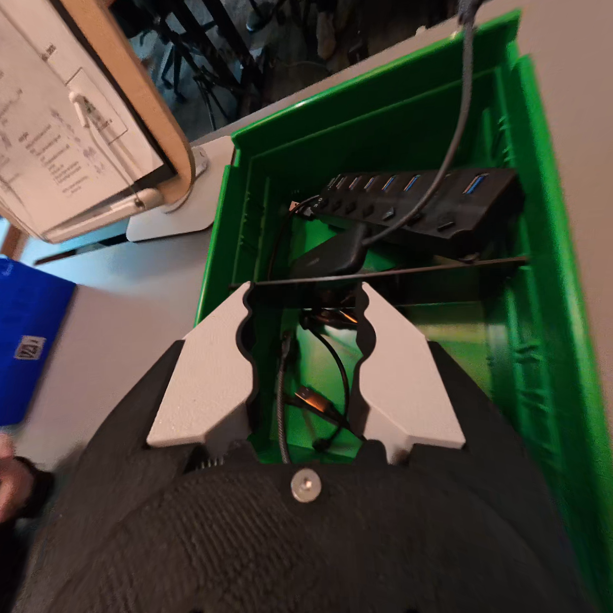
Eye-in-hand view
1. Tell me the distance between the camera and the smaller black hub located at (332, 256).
around 189 mm
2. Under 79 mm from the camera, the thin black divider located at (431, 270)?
no
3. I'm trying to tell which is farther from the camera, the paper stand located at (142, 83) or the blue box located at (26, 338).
the blue box
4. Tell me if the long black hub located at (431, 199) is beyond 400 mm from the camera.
no
